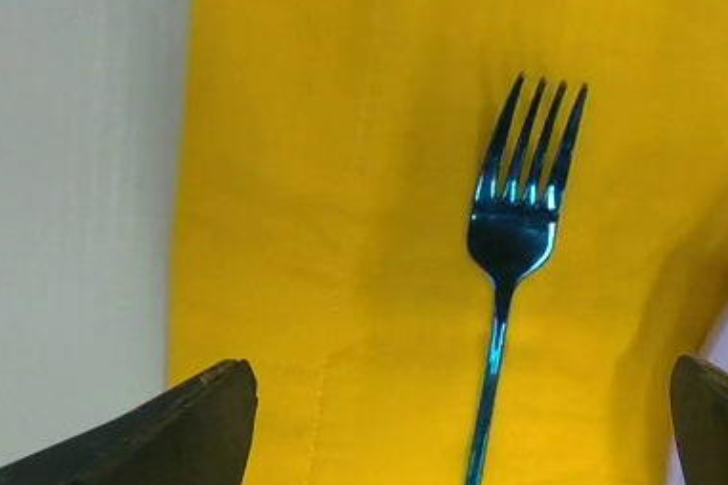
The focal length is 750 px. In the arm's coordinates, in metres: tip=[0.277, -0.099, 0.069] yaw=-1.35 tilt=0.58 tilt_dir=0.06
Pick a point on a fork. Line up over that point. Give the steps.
Fork: at (514, 210)
Spot straight below the gripper: (440, 290)
Offset right in the picture: about 0.020 m
Offset up in the picture: about 0.022 m
Picture right, in the arm's axes = (cos(yaw), sin(yaw)) = (cos(-1.35), sin(-1.35)) = (0.219, -0.976)
Picture up, in the arm's axes = (-sin(yaw), cos(yaw)) = (0.976, 0.219)
Move = offset right * picture right + offset up * picture up = 0.020 * (0.219, -0.976) + 0.022 * (0.976, 0.219) = (0.026, -0.015) m
Target = tip + move = (0.277, -0.099) + (0.026, -0.015) = (0.303, -0.114) m
Length of the move = sqrt(0.026^2 + (-0.015)^2) = 0.030 m
Lined up to begin with (within 0.02 m)? 0.030 >= 0.02, so no
